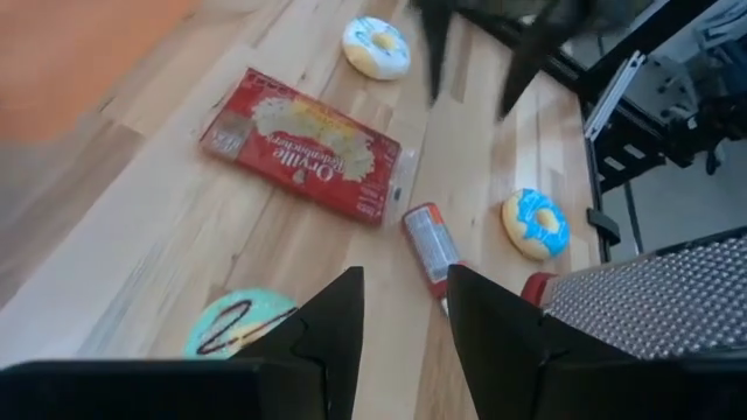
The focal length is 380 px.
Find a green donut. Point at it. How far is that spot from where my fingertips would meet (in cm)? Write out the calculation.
Where the fingertips would meet: pixel (410, 279), depth ≈ 11.0 cm
Green donut: pixel (239, 327), depth ≈ 22.9 cm
Ahead = object depth - fingertip depth = 22.9 - 11.0 = 11.9 cm
Right of the fingertips ≈ -9.3 cm
Down from the fingertips ≈ 5.0 cm
Straight-line distance = √(ahead² + right² + down²) = √(11.9² + (-9.3)² + 5.0²) = 15.9 cm
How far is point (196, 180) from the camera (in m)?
0.288
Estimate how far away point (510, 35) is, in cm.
62.8
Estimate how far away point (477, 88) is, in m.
0.534
